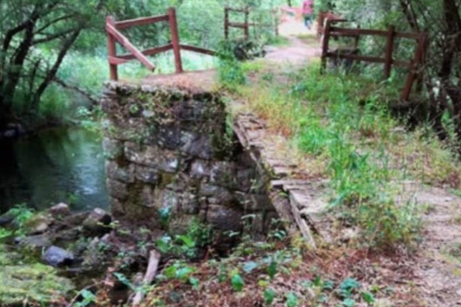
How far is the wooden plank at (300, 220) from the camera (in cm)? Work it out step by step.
Opposite edges: (288, 195), (315, 249)
Physical size ≈ 41.8 cm
Size in pixels = √((315 - 288)² + (249 - 195)²) = 60 px
Focal length ≈ 540 px
Distance = focal length · physical size / size in pixels = 540 · 41.8 / 60 = 376.2 cm
